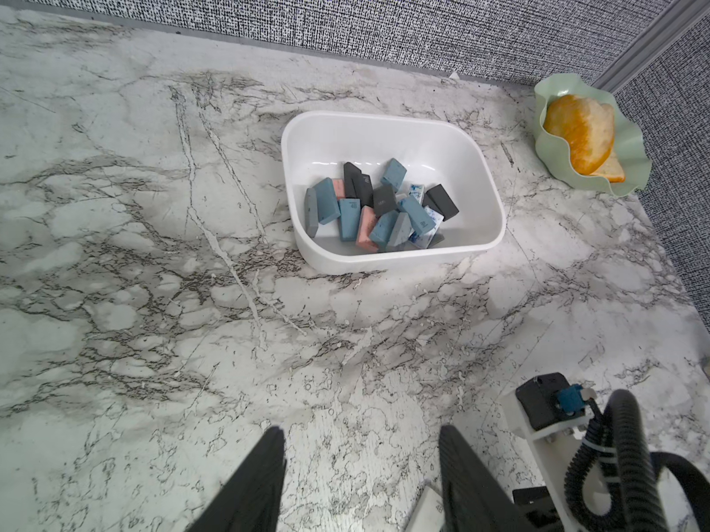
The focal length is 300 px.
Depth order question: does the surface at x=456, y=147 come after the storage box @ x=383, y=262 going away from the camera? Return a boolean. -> True
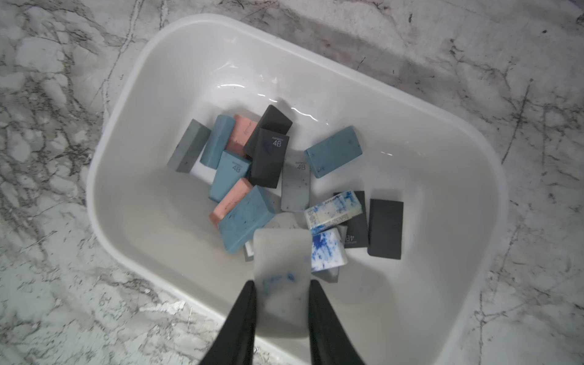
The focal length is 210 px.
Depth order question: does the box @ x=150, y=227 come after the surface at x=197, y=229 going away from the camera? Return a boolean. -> False
